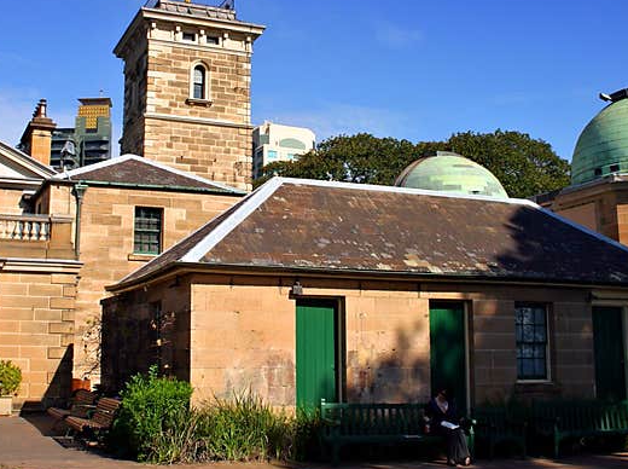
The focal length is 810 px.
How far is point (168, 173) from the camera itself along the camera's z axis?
2715 centimetres

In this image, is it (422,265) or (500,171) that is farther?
(500,171)

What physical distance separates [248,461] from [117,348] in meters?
6.81

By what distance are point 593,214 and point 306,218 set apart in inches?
549

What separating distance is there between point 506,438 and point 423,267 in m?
3.50

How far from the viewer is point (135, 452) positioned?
13.2 metres

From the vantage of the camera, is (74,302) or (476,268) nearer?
(476,268)

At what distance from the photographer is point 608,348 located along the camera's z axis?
18.1 m

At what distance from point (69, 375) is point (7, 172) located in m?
9.11

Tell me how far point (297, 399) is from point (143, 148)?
20.6m

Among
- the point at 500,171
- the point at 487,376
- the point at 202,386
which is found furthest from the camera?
the point at 500,171

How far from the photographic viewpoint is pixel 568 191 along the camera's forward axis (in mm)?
28239

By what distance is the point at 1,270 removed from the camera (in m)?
20.9

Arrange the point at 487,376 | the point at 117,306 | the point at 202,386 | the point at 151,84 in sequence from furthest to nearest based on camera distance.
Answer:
the point at 151,84 → the point at 117,306 → the point at 487,376 → the point at 202,386

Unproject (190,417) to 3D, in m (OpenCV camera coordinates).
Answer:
(-2.01, 2.97, 13.08)

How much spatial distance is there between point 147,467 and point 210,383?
6.76ft

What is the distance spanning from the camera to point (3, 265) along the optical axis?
2076 cm

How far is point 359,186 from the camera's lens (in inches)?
755

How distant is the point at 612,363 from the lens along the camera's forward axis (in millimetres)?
18122

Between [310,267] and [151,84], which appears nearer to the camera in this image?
[310,267]

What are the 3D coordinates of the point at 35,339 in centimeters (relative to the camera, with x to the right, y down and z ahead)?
(-734, 276, 2106)

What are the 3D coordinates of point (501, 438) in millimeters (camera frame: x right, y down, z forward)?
(3335, 3620, 14556)

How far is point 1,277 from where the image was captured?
2090 cm
